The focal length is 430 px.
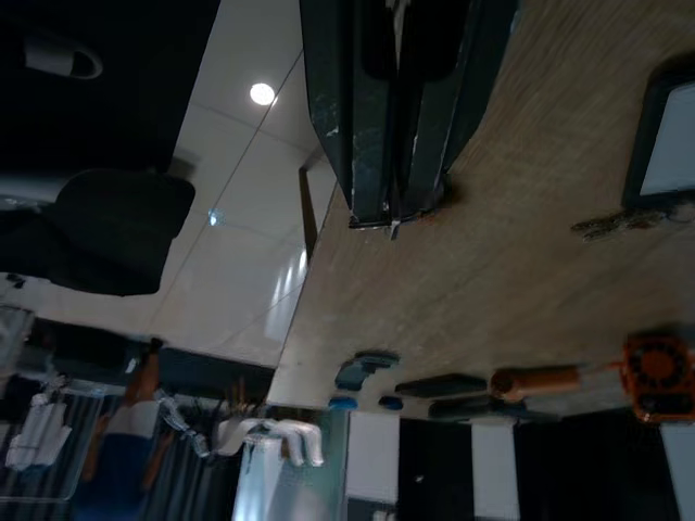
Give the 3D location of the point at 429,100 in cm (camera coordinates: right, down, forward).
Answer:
(1.1, -2.7, 6.9)

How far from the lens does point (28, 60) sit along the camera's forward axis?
903 millimetres

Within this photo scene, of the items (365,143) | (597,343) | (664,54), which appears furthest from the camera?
(597,343)

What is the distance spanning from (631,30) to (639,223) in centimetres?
14.8

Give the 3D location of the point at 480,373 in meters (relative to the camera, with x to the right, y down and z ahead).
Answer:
(0.187, 0.169, 0.682)

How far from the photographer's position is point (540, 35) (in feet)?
0.54

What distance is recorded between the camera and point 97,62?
97.1cm

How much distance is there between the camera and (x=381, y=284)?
38.8cm

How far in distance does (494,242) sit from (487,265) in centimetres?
3.7

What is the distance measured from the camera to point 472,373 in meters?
0.69

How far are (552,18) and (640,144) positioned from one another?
0.09m

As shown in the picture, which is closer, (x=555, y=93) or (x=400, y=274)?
(x=555, y=93)

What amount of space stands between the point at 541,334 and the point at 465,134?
47.3cm

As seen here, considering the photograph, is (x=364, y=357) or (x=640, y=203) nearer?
(x=640, y=203)

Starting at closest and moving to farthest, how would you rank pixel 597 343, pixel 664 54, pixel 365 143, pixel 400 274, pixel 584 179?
pixel 365 143, pixel 664 54, pixel 584 179, pixel 400 274, pixel 597 343

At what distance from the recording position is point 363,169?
0.08 m

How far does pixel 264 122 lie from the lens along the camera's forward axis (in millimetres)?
1135

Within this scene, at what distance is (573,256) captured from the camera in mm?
324

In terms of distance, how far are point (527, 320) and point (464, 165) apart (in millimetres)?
275

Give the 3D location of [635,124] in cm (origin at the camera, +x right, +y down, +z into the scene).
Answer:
(12.7, -6.7, 20.3)

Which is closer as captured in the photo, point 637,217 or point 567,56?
point 567,56

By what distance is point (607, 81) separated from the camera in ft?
0.60

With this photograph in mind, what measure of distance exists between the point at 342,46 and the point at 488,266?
0.30m
